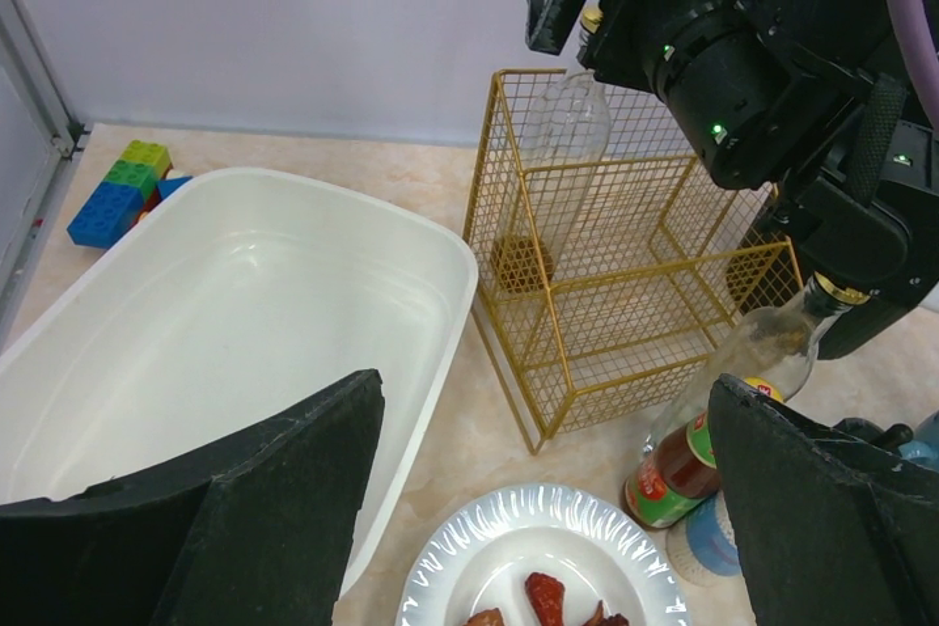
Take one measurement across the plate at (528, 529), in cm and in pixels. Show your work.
True size: about 18.3 cm
Edge pixels: (419, 555), (663, 555)
Apparent size = 663 - 419 = 244 px
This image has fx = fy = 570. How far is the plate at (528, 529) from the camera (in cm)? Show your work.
Distance = focal length * true size / apparent size = 570 * 18.3 / 244 = 42.8 cm
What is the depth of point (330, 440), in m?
0.114
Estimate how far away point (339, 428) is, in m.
0.119
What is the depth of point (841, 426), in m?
0.458
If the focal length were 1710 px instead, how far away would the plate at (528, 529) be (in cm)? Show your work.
Distance = focal length * true size / apparent size = 1710 * 18.3 / 244 = 128.2 cm
